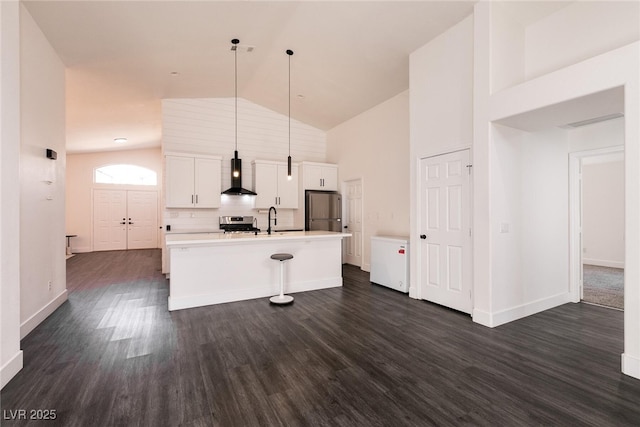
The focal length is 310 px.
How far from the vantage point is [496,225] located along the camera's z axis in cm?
344

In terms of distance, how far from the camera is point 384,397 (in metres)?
2.09

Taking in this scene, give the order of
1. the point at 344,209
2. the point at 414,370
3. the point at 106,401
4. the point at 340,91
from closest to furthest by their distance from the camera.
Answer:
the point at 106,401 → the point at 414,370 → the point at 340,91 → the point at 344,209

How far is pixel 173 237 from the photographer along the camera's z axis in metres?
4.22

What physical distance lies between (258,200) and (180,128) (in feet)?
7.18

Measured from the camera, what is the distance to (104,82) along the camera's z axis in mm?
4836

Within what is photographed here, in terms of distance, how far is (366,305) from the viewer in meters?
4.14

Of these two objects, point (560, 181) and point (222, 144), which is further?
point (222, 144)

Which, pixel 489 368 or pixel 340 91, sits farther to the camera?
pixel 340 91

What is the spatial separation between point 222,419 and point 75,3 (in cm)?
403

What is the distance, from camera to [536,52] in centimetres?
365

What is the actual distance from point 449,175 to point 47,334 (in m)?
4.91

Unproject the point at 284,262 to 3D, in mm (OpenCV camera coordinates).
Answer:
(-546, 753, 4695)

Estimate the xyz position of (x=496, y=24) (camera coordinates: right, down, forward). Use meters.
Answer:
(1.97, -2.11, 3.41)

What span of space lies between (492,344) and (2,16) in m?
4.83

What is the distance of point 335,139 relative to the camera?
7.54 metres

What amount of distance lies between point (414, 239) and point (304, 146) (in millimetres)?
4235

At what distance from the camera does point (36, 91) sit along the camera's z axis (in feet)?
11.0

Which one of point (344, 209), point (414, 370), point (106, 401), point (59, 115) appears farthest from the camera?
point (344, 209)

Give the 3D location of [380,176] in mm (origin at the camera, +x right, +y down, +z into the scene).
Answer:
(1202, -735, 6070)

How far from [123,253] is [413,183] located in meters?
9.03

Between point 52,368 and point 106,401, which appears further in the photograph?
point 52,368

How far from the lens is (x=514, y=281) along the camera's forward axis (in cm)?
362
